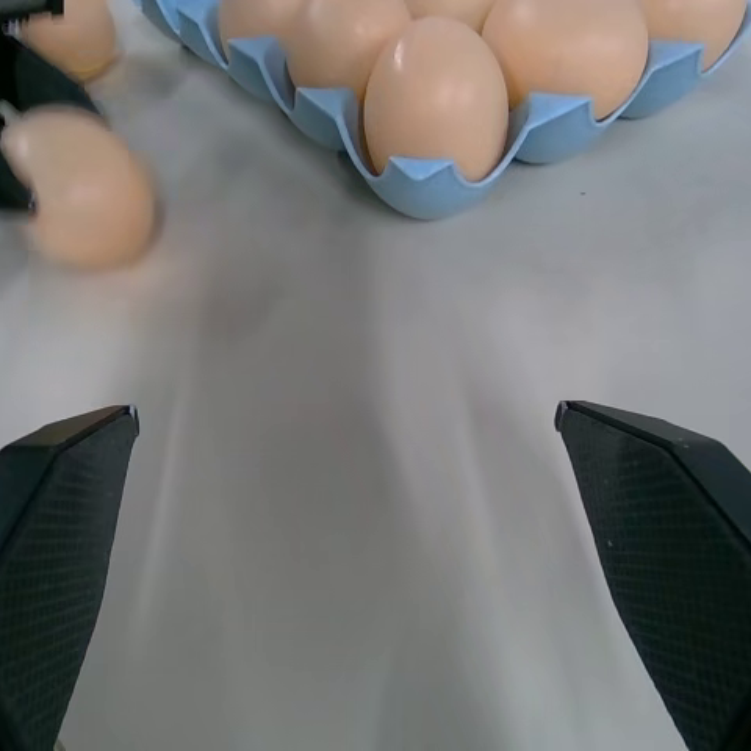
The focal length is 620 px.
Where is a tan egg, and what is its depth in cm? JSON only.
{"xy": [94, 222], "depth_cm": 17.6}
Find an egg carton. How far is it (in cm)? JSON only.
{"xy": [553, 125], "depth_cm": 16.9}
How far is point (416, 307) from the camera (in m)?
0.17
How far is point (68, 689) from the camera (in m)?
0.07
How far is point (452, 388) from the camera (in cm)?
15.0
